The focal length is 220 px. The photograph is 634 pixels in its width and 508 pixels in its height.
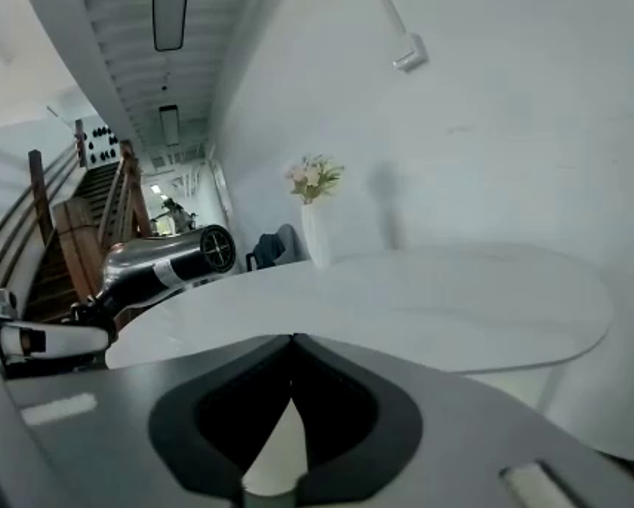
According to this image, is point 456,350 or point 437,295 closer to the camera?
point 456,350

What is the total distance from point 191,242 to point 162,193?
16.612 ft

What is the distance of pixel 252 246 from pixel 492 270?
2721 millimetres

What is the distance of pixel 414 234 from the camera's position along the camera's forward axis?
78.7 centimetres

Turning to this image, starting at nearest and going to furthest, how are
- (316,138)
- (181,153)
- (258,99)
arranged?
(316,138), (258,99), (181,153)

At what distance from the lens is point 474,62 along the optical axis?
0.390 m

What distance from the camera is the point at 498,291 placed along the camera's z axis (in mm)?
363

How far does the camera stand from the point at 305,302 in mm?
539

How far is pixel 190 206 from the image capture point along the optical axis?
4.303m

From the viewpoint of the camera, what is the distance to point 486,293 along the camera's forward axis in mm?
370

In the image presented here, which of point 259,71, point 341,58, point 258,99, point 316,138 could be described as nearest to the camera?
point 341,58

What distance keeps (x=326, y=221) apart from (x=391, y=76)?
2.537 ft

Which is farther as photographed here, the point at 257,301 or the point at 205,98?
the point at 205,98

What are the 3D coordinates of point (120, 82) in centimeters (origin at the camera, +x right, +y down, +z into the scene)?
(-188.5, -163.4, 131.1)

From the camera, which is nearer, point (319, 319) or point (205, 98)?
point (319, 319)

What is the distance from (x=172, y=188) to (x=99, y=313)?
502.0 centimetres

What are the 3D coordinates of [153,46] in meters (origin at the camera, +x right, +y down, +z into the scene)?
(-1.335, -1.702, 1.102)

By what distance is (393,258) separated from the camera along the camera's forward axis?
2.180 feet

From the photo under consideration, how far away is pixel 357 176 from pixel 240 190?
1950 mm

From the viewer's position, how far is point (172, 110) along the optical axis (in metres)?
1.785

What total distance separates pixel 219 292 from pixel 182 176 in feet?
14.997

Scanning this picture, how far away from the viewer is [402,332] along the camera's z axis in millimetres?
353

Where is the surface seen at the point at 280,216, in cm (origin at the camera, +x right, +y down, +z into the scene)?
(-28.6, -29.2, 173.2)
